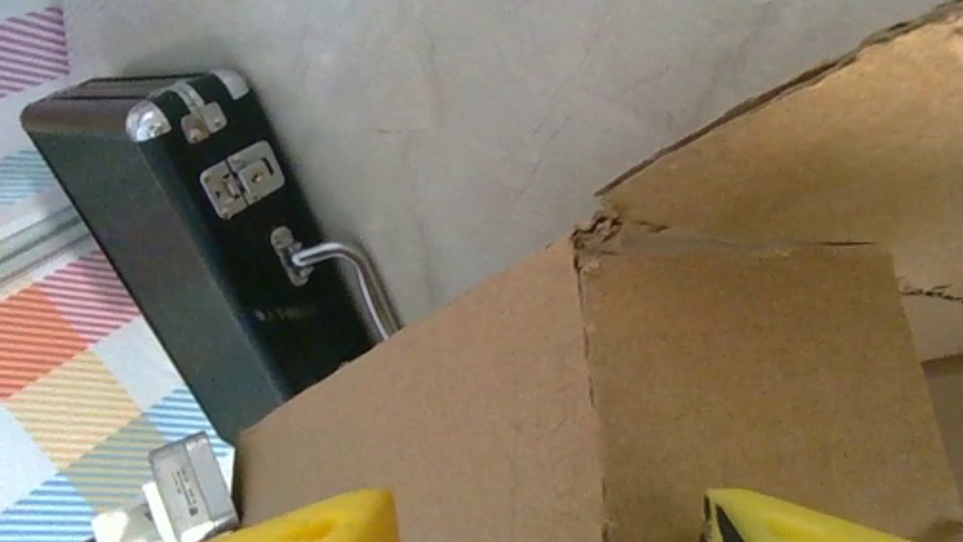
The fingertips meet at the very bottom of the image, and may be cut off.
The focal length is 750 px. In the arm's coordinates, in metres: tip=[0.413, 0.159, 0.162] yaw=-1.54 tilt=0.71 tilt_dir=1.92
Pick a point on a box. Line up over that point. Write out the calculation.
Box: pixel (901, 191)
Spot straight below the gripper: (566, 506)
Gap right in the image ≈ 0.016 m
Gap up in the image ≈ 0.025 m
Image right, in the arm's axes = (cos(yaw), sin(yaw)) = (cos(-1.54), sin(-1.54)) = (0.031, -1.000)
Image up, in the arm's axes = (-sin(yaw), cos(yaw)) = (1.000, 0.031)
Move = gap right × image right + gap up × image up = 0.016 × (0.031, -1.000) + 0.025 × (1.000, 0.031) = (0.025, -0.015) m
Goal = tip + move = (0.413, 0.159) + (0.025, -0.015) = (0.438, 0.144) m
Length of the move = √(0.025² + (-0.015)²) = 0.029 m
Lined up already (within 0.02 m)? 0.029 ≥ 0.02, so no
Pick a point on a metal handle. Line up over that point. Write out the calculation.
Metal handle: pixel (380, 312)
Spot straight below the gripper: (566, 506)
Gap right in the image ≈ -0.237 m
Gap up in the image ≈ -0.207 m (measured parallel to the ground, though from here the point appears above the landing spot)
Image right, in the arm's axes = (cos(yaw), sin(yaw)) = (cos(-1.54), sin(-1.54)) = (0.031, -1.000)
Image up, in the arm's axes = (-sin(yaw), cos(yaw)) = (1.000, 0.031)
Move = gap right × image right + gap up × image up = -0.237 × (0.031, -1.000) + (-0.207) × (1.000, 0.031) = (-0.214, 0.231) m
Goal = tip + move = (0.413, 0.159) + (-0.214, 0.231) = (0.199, 0.390) m
Length of the move = √((-0.214)² + 0.231²) = 0.315 m
Lined up already (within 0.02 m)? 0.315 ≥ 0.02, so no
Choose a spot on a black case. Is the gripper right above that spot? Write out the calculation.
Black case: pixel (172, 166)
Spot straight below the gripper: (566, 506)
Gap right in the image ≈ -0.303 m
Gap up in the image ≈ -0.107 m (measured parallel to the ground, though from here the point appears above the landing spot)
Image right, in the arm's axes = (cos(yaw), sin(yaw)) = (cos(-1.54), sin(-1.54)) = (0.031, -1.000)
Image up, in the arm's axes = (-sin(yaw), cos(yaw)) = (1.000, 0.031)
Move = gap right × image right + gap up × image up = -0.303 × (0.031, -1.000) + (-0.107) × (1.000, 0.031) = (-0.116, 0.300) m
Goal = tip + move = (0.413, 0.159) + (-0.116, 0.300) = (0.297, 0.459) m
Length of the move = √((-0.116)² + 0.300²) = 0.322 m
Lined up (within 0.02 m)? 0.322 ≥ 0.02, so no
